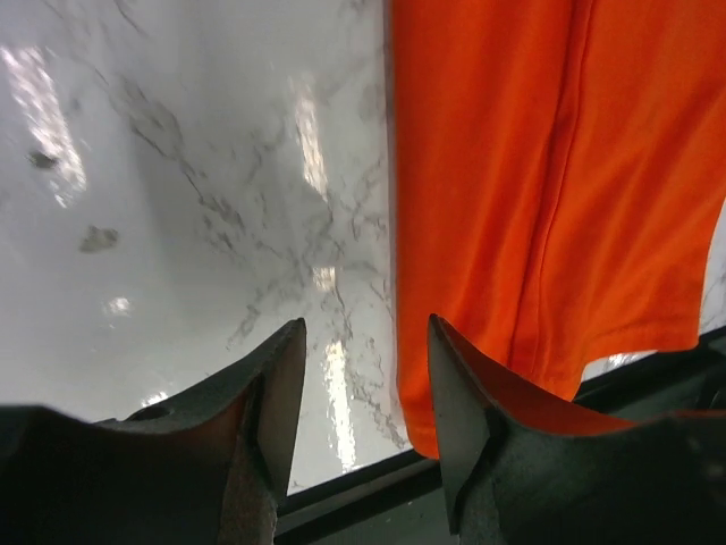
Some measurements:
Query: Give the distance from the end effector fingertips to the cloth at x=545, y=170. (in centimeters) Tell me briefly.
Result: roughly 9.7 centimetres
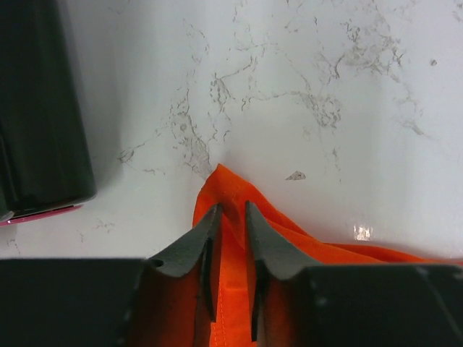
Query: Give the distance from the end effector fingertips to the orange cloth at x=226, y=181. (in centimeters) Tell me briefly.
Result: roughly 3.0 centimetres
